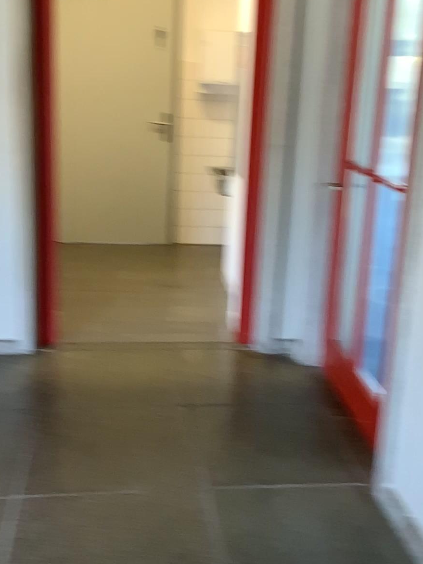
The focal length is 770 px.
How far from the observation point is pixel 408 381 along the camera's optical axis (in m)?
2.67

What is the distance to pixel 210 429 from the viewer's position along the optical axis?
330cm

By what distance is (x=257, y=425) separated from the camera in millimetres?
3356

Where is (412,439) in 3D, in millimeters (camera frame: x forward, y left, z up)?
(2636, -688, -539)

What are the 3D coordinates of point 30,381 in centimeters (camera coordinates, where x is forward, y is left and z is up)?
(367, 86, -47)

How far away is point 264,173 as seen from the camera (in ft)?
13.1

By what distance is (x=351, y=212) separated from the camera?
139 inches

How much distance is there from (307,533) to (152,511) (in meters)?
0.54

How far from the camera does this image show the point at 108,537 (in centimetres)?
255

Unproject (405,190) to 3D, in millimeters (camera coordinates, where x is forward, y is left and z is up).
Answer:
(2836, -724, 341)

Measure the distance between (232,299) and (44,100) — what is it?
1611mm

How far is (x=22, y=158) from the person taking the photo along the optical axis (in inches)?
150

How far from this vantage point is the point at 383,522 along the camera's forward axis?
2683 mm

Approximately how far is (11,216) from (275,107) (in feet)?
4.74

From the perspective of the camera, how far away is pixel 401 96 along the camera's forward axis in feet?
9.77
